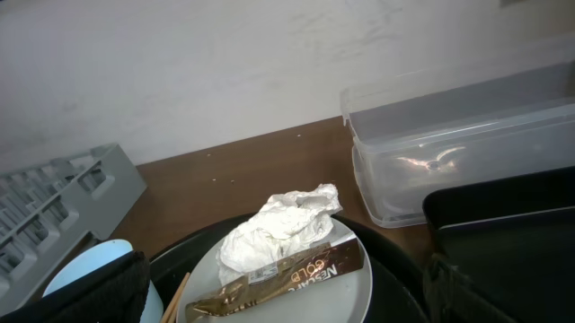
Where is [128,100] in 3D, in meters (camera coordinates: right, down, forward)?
(-0.334, -0.128, 0.622)

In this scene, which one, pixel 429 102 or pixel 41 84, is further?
pixel 41 84

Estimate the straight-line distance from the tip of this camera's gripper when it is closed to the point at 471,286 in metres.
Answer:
0.05

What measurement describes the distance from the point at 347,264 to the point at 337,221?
0.175 ft

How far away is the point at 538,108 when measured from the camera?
0.40 m

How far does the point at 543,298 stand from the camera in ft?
0.71

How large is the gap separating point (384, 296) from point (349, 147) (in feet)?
0.91

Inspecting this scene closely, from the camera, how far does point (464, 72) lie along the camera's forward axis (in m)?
0.40

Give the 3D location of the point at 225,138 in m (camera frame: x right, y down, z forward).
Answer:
(-0.134, -0.049, 0.655)

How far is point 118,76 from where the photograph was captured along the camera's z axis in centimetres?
59.5

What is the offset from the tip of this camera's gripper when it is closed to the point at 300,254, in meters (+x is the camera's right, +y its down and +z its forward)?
(0.015, 0.055, 0.184)

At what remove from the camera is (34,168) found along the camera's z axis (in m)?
0.58

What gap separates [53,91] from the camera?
0.62 m

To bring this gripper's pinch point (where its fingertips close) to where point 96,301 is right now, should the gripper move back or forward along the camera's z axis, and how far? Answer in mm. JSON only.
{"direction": "back", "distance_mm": 25}

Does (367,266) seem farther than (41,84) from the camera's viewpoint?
No

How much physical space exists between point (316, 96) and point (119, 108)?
1.404ft

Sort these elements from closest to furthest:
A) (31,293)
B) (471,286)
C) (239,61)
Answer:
(471,286), (31,293), (239,61)

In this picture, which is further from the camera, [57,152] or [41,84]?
[57,152]

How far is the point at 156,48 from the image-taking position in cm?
56.5

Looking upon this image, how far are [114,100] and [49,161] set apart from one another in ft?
0.57

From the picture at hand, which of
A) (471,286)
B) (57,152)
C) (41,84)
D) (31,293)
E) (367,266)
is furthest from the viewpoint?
(57,152)

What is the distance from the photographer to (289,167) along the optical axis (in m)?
0.49

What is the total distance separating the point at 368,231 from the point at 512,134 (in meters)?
0.15

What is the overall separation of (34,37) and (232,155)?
44.8cm

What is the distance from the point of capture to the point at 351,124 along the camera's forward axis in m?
0.34

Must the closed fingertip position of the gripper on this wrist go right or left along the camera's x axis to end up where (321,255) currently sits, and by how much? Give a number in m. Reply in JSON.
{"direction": "right", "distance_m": 0.034}

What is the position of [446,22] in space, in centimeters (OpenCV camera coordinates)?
(29.0, -24.7, 51.7)
